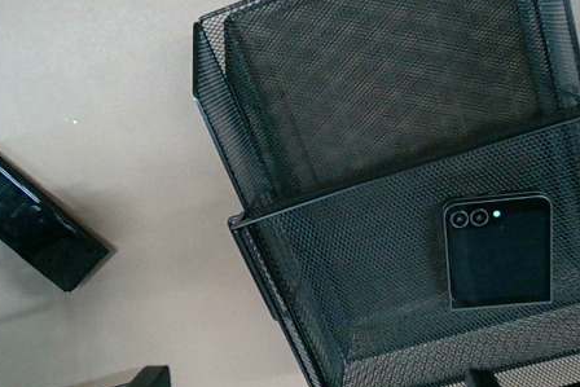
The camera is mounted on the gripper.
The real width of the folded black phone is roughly 7.0 cm.
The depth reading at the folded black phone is 34.0 cm.
